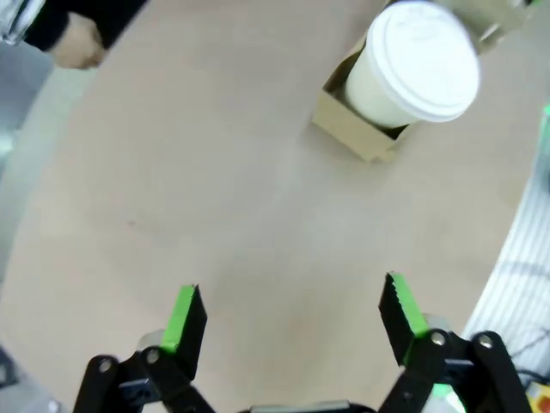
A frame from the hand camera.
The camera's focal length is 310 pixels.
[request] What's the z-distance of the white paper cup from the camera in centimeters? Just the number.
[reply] 16.7
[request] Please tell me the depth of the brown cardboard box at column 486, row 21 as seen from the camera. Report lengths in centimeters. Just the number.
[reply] 15.6
